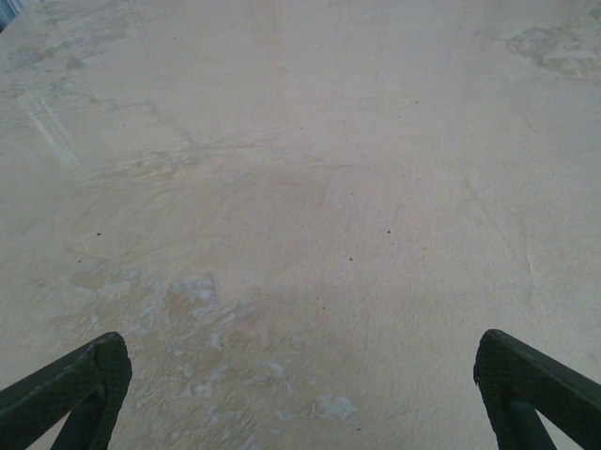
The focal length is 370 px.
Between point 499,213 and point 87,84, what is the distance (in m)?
0.304

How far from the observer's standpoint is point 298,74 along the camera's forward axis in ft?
0.925

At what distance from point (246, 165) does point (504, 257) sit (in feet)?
0.490

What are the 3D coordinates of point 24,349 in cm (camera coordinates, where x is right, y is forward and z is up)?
(-11.9, 15.8, -5.5)

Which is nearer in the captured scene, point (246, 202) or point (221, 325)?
point (221, 325)

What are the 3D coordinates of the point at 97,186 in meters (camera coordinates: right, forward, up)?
(-0.119, 0.216, 0.022)

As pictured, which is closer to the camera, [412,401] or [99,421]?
[99,421]

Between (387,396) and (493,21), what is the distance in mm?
339

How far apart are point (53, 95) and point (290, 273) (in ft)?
0.792

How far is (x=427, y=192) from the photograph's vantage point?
0.205m

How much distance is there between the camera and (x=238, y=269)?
0.179 m

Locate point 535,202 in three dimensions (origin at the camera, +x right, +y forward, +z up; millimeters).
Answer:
(131, 198, 11)

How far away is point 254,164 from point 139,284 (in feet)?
0.312

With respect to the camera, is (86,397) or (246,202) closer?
(86,397)

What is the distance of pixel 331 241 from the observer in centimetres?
18.7

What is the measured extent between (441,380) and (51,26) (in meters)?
0.434

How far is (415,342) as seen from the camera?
6.10 inches

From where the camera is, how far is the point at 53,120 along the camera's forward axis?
25.7 cm

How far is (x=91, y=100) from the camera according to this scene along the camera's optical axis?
270mm

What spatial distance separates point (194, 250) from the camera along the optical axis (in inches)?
7.34

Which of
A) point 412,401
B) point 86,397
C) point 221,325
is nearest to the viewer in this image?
point 86,397

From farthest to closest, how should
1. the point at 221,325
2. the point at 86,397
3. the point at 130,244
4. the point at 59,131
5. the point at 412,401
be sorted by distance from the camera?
the point at 59,131, the point at 130,244, the point at 221,325, the point at 412,401, the point at 86,397

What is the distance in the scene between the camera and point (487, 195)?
202mm
